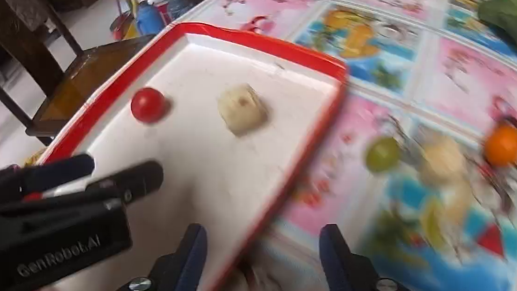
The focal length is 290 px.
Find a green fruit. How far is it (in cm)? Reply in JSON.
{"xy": [383, 153], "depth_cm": 17.6}
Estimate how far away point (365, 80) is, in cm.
23.9
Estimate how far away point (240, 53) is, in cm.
27.3
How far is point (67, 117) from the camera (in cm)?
70.9
